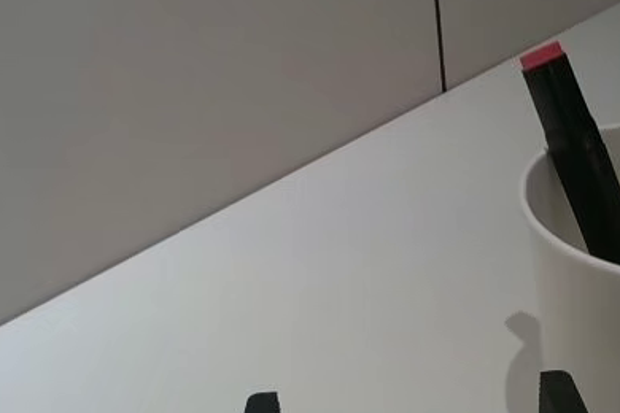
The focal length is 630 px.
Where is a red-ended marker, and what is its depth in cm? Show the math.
Location: (582, 164)
Edges: (558, 173), (607, 154)
Size in the image = √((607 − 558)² + (173 − 154)²) = 53 px
True size ≈ 1.7 cm
Depth = focal length × true size ÷ size in the image = 630 × 1.7 ÷ 53 = 20.2 cm
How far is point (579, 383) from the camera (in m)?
0.21
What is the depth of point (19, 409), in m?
0.30
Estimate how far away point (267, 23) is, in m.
0.40
